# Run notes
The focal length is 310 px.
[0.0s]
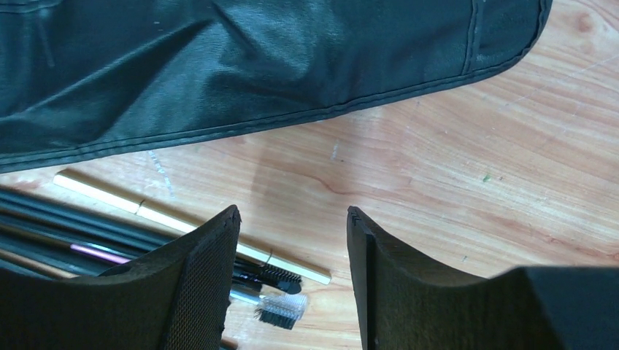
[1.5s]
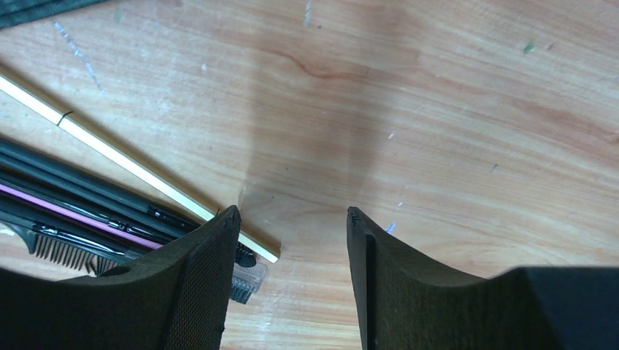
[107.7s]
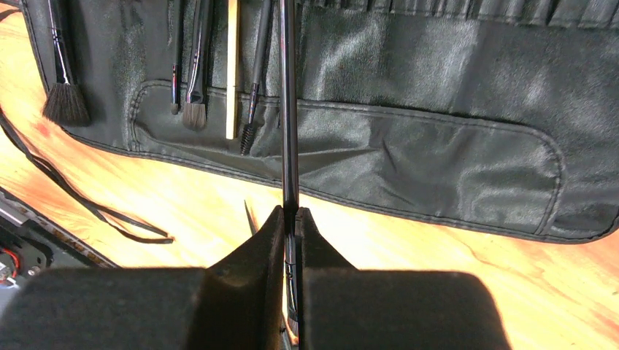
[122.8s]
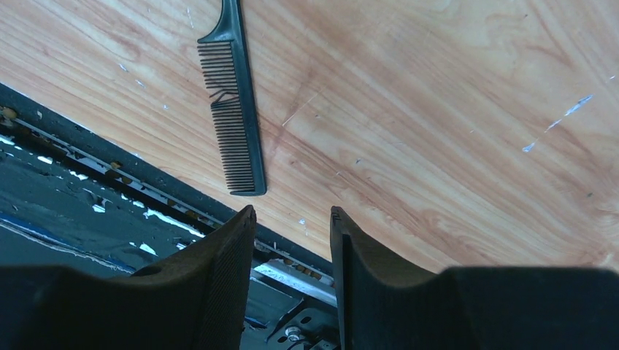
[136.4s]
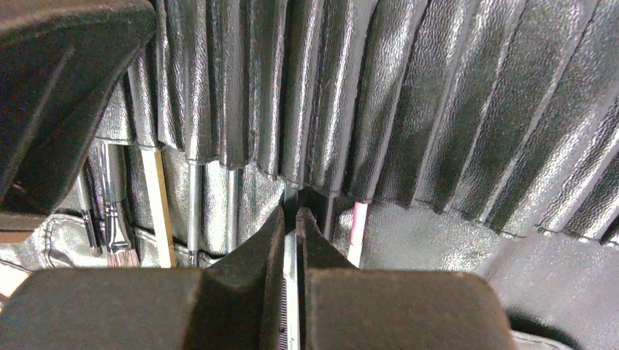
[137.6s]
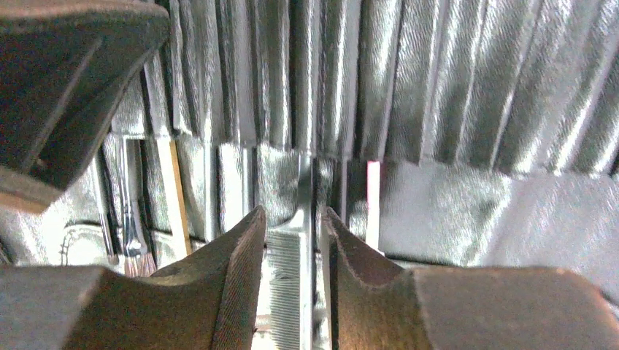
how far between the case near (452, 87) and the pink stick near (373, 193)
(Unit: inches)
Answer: 2.2 inches
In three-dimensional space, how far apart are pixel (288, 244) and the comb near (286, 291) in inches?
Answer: 1.3 inches
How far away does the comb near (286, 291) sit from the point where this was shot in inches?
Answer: 6.9 inches
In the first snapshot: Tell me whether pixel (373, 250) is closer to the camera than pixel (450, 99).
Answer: yes
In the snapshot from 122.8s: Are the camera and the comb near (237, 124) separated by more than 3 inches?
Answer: yes
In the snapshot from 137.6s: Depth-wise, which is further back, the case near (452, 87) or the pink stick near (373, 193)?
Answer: the pink stick
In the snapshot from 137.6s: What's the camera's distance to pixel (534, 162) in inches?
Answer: 4.7 inches
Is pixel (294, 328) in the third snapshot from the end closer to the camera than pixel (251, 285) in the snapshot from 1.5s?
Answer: no
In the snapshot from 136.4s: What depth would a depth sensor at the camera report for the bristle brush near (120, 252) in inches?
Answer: 7.3 inches
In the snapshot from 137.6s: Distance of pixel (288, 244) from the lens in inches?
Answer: 6.4 inches
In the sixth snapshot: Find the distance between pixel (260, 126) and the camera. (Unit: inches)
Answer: 5.4 inches
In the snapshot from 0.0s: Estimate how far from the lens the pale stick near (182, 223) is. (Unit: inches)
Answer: 6.7 inches
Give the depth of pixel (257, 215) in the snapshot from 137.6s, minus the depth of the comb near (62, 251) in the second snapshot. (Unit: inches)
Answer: -1.2 inches
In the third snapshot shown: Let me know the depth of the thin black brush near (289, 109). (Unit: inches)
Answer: 4.7 inches
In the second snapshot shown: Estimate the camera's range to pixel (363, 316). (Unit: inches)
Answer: 4.1 inches
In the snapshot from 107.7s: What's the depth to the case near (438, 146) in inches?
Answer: 8.3 inches
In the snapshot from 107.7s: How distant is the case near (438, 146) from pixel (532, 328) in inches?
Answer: 6.6 inches
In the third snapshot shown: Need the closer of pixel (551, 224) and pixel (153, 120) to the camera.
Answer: pixel (551, 224)
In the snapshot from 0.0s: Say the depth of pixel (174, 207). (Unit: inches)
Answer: 6.6 inches
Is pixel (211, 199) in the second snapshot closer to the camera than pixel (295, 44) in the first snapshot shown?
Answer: no
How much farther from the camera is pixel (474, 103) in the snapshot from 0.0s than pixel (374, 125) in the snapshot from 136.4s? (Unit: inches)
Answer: 2.2 inches
